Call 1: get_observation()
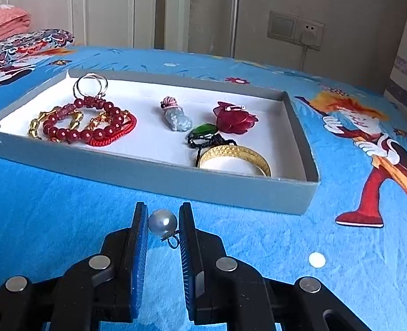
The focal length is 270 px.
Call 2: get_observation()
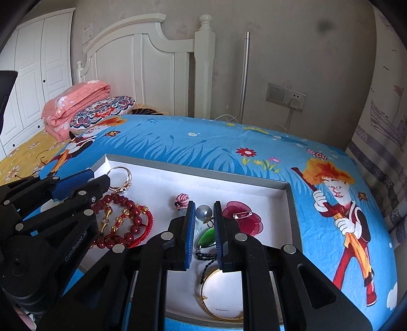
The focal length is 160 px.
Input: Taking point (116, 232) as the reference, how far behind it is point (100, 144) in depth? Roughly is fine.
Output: 6 inches
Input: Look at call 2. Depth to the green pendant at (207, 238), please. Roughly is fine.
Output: 6 inches
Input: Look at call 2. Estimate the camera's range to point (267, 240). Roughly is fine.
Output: 6 inches
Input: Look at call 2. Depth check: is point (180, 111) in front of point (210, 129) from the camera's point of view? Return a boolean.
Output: false
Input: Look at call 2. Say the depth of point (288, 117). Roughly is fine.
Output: 24 inches
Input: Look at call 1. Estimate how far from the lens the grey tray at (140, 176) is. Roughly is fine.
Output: 7 inches
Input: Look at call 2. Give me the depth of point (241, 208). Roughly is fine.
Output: 7 inches
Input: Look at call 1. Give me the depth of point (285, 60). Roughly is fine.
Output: 31 inches
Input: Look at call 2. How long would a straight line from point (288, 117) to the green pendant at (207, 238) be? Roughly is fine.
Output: 26 inches
